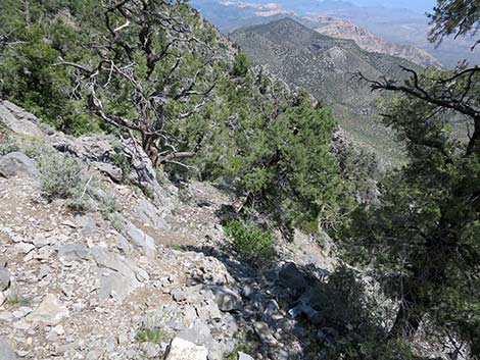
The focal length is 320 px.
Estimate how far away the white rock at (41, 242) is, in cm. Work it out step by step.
Endpoints: (32, 243), (49, 239)
Physical span ~ 27.2 cm
Span in the image = sqrt((49 - 32)**2 + (243 - 239)**2) = 17 px
Distance from the camera = focal length * physical span / span in the image = 320 * 27.2 / 17 = 512.0 cm
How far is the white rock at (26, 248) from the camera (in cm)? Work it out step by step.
Endpoints: (15, 245), (34, 247)
Physical span ~ 29.3 cm
Span in the image = sqrt((34 - 15)**2 + (247 - 245)**2) = 19 px
Distance from the camera = focal length * physical span / span in the image = 320 * 29.3 / 19 = 493.5 cm
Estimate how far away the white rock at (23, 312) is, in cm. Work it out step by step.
Endpoints: (13, 317), (30, 307)
Physical span ~ 24.1 cm
Span in the image = sqrt((30 - 13)**2 + (317 - 307)**2) = 20 px
Distance from the camera = focal length * physical span / span in the image = 320 * 24.1 / 20 = 385.6 cm
